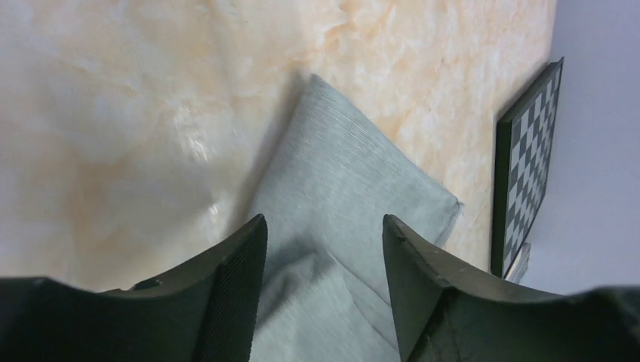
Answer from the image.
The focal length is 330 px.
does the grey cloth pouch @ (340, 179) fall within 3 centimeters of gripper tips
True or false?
False.

